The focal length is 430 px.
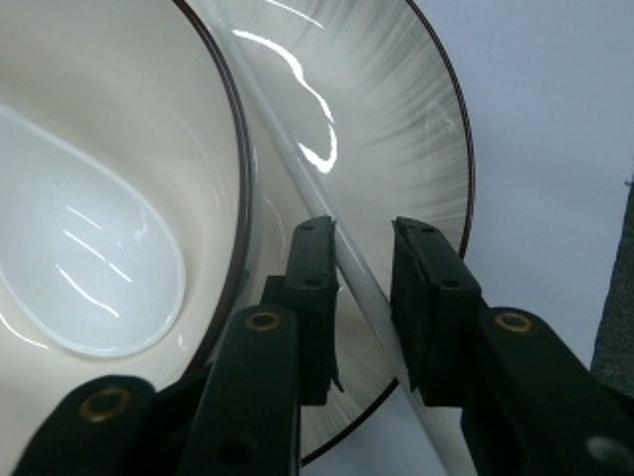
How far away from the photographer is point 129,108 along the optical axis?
4.78 inches

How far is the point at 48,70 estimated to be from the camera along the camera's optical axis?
0.360 feet

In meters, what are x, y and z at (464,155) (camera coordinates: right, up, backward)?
(0.042, 0.023, -0.121)

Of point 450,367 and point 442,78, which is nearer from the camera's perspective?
point 450,367

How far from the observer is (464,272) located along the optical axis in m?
0.078

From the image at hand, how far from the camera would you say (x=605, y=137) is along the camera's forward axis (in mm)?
153

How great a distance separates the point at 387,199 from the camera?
0.136m

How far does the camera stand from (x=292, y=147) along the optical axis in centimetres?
13.7

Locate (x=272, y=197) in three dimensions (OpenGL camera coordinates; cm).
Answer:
(-1.4, 1.3, -13.7)

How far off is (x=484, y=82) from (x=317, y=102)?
0.064 metres

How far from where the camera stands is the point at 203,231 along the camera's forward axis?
122 mm

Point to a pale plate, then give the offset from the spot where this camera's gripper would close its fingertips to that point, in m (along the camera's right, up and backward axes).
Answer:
(403, 110), offset (0.016, 0.047, -0.023)

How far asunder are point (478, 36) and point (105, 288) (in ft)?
0.508

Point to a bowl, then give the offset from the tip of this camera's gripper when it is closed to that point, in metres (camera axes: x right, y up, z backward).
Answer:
[155,80], offset (-0.053, 0.047, 0.001)

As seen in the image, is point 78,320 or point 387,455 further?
point 387,455

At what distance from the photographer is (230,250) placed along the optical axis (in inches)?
4.67

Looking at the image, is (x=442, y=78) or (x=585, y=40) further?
(x=585, y=40)

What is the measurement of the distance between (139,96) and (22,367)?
7.9cm

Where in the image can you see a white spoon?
(56, 258)

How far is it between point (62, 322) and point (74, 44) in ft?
0.229
